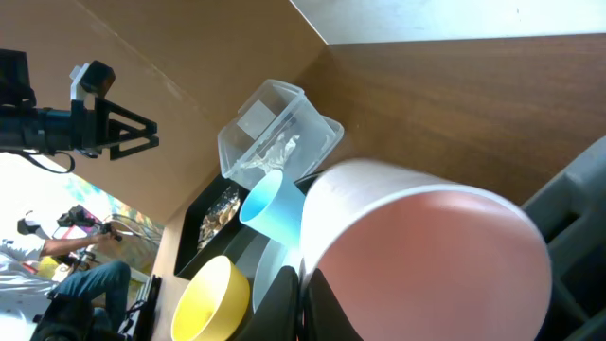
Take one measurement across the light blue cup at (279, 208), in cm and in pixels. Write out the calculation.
True size ~ 6.6 cm
Endpoints: (265, 235), (293, 184)
Size in the image = sqrt((293 - 265)**2 + (235 - 184)**2) = 58 px
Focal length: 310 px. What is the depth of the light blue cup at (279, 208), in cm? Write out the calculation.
Distance = focal length * true size / size in the image = 310 * 6.6 / 58 = 35.3 cm
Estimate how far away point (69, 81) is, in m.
0.842
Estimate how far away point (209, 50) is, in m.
0.911
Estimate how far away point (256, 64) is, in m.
0.958
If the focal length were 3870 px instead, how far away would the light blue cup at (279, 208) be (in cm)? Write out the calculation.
Distance = focal length * true size / size in the image = 3870 * 6.6 / 58 = 440.4 cm
